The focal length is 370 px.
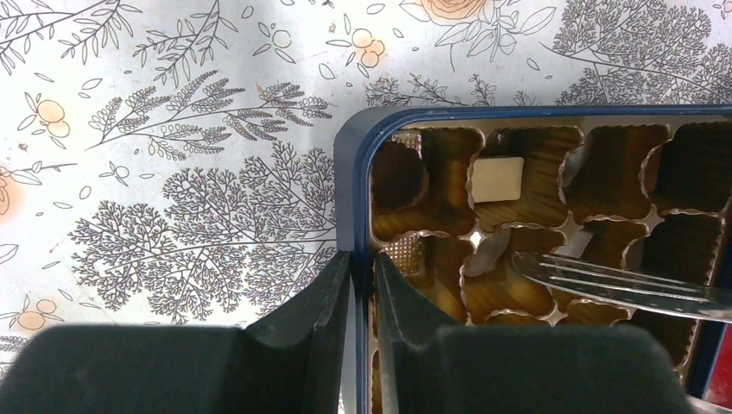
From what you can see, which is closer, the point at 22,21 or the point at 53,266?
the point at 22,21

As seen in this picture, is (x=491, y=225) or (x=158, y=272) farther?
(x=158, y=272)

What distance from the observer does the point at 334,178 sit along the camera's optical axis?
7.39 inches

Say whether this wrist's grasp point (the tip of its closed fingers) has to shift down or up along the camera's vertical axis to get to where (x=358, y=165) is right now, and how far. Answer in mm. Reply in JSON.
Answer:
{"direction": "up", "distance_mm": 33}

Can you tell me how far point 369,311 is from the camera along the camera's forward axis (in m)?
0.135

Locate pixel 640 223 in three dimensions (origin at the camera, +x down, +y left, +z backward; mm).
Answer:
(6, -121, -163)

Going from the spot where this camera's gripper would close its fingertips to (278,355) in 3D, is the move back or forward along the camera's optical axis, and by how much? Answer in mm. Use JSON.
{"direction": "back", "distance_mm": 106}

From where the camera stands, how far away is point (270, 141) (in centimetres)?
17.9

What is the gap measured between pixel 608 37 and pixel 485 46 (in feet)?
0.224

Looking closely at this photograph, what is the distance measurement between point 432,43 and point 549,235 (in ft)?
0.346

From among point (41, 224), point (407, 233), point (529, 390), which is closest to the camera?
point (529, 390)

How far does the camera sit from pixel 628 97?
0.662 feet

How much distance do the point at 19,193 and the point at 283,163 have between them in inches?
4.72

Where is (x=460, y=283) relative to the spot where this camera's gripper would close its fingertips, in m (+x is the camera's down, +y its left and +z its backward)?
(0.012, -0.042, -0.008)

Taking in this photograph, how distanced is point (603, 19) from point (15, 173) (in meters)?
0.291

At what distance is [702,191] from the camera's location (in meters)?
0.175

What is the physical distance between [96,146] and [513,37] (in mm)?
205

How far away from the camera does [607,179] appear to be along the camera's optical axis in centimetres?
17.4

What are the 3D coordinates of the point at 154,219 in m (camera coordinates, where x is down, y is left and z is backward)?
(0.004, 0.104, -0.181)

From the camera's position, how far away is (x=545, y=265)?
0.565 feet

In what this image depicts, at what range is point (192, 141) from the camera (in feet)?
0.569

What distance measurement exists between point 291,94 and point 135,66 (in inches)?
2.67

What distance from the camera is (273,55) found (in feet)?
0.553

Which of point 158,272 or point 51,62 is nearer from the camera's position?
point 51,62

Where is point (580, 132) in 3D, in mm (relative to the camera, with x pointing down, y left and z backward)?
(-31, -83, -143)

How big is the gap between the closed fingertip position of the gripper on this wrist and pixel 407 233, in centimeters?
2.1

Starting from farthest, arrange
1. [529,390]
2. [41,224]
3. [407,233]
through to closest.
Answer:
[41,224] → [407,233] → [529,390]
